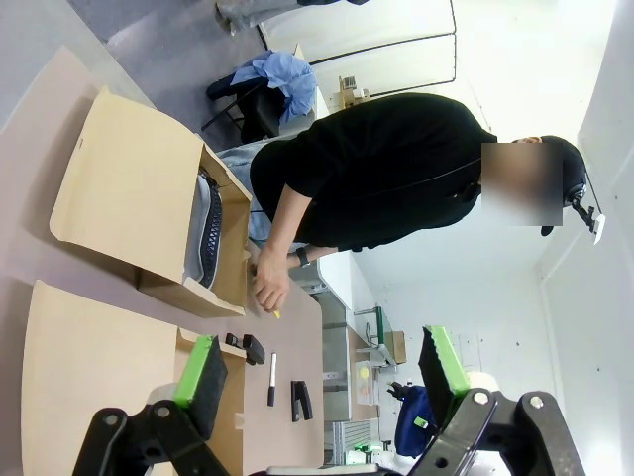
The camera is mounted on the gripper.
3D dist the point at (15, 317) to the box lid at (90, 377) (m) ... 0.105
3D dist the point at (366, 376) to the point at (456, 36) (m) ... 2.731
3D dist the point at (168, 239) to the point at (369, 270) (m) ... 3.725
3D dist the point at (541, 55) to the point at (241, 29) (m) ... 2.506
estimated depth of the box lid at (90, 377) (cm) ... 29.8
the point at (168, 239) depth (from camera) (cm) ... 44.5
